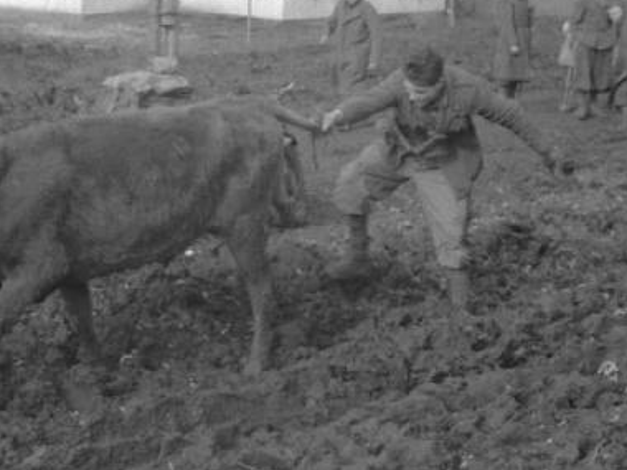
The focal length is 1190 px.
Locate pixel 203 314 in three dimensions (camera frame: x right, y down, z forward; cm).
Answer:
(-66, 48, 715)

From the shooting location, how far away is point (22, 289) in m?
5.62

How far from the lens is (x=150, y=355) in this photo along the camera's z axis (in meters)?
6.56

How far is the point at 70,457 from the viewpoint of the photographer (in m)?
5.13

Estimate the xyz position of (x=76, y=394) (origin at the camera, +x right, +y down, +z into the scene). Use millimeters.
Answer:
(-1170, 792, 5798)

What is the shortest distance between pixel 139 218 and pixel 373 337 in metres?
1.65

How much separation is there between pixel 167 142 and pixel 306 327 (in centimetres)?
156

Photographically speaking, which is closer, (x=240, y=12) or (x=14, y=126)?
(x=14, y=126)

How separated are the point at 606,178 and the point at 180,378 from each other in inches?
256

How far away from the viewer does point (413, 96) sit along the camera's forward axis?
7098 mm

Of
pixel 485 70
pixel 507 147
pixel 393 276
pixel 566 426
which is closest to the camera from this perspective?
pixel 566 426

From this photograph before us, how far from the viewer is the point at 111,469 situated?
17.0 feet

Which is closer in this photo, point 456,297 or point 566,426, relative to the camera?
point 566,426

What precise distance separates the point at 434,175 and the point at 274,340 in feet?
4.91

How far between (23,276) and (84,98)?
992 centimetres

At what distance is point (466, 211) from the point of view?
736 cm

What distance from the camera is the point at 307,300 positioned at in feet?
24.7

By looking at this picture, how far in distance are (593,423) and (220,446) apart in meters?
1.72

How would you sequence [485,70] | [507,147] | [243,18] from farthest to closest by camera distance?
[243,18] > [485,70] > [507,147]

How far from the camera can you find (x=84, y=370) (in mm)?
5991

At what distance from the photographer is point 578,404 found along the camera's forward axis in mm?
5887

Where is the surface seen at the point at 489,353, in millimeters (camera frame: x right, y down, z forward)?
(963, 653, 6566)

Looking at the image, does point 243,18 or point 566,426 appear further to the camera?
point 243,18
